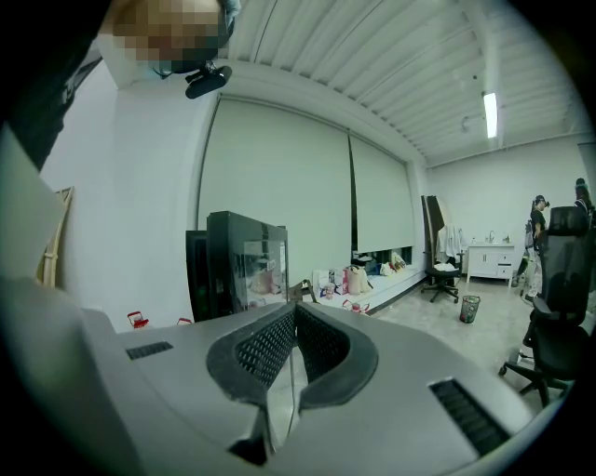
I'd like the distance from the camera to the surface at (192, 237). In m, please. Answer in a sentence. That's 0.44 m.
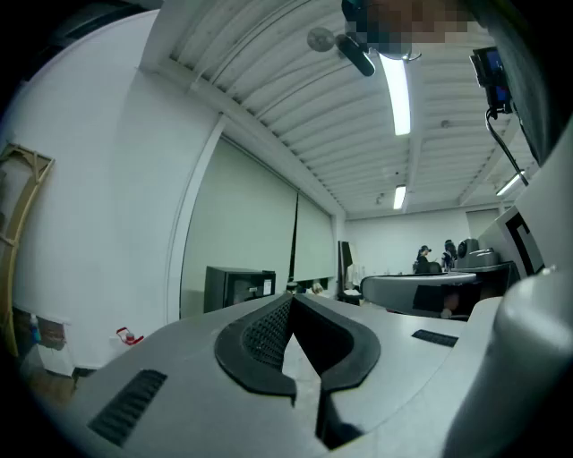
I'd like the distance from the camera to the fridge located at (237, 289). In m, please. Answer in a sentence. That's 0.75 m.
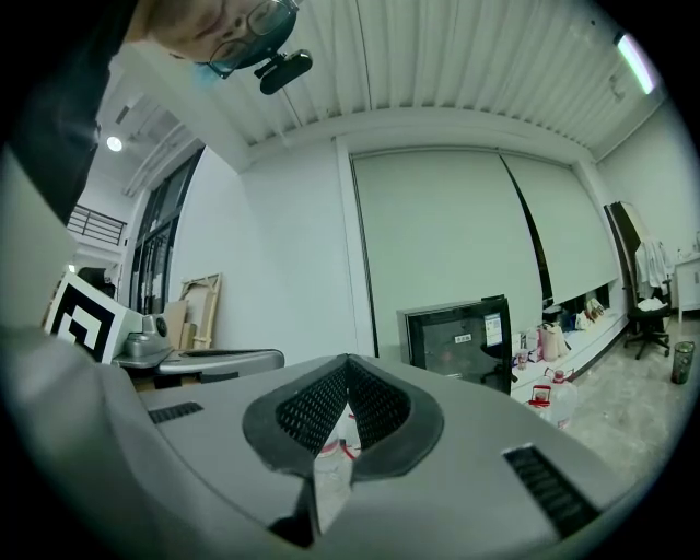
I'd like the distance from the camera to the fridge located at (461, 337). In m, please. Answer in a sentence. That's 0.49 m.
